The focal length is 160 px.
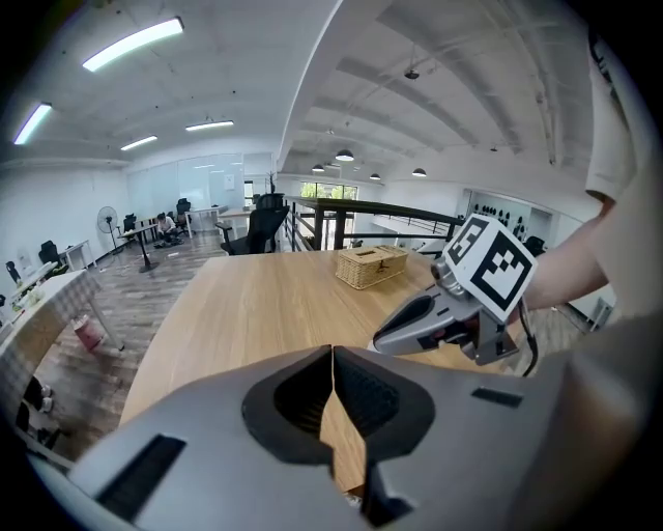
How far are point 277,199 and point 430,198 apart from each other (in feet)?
20.80

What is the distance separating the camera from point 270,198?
143.3 cm

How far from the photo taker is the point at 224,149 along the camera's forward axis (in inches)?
149.24

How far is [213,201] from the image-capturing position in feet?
14.39

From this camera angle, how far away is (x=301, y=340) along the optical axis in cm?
32.1

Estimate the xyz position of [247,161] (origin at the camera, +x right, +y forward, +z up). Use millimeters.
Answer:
(-2838, 4404, 3650)

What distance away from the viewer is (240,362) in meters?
0.25

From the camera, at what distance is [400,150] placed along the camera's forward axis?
5.16 m

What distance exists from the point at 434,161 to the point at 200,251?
8.29 meters

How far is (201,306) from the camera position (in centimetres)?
37.3

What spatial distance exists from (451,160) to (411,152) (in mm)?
1634

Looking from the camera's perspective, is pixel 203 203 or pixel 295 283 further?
pixel 203 203

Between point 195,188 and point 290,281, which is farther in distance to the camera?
point 195,188

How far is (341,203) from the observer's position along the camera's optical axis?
102.1 cm

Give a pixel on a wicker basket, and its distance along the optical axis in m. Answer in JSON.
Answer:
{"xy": [372, 263], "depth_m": 0.511}

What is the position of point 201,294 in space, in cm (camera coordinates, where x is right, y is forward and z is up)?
(-41.7, 42.2, -8.7)

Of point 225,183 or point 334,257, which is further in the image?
point 225,183

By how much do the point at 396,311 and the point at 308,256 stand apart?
614 mm
